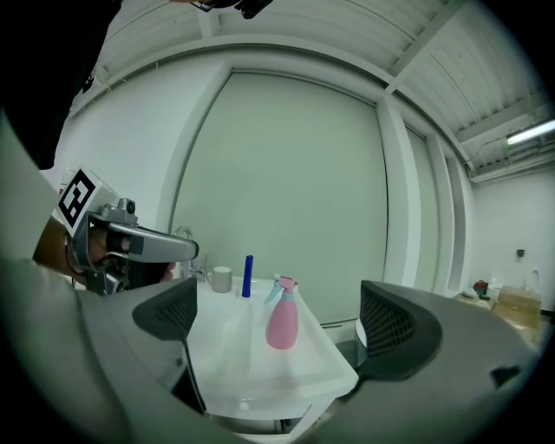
Q: Can you estimate how far pixel (341, 336) is from pixel (232, 272)? (Unit: inches) Tell me briefly.
A: approx 29.7 inches
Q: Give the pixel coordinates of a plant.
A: I'd need a view that shows the plant, and this one doesn't.
Q: Point to the white mug.
A: (223, 278)
Q: At which pixel can you see the pink spray bottle, and how far away, in inches?
A: (282, 316), 10.7 inches
Q: Range to the blue tube located at (248, 276)? (Unit: inches) Tell me briefly.
A: Approximately 20.0 inches.
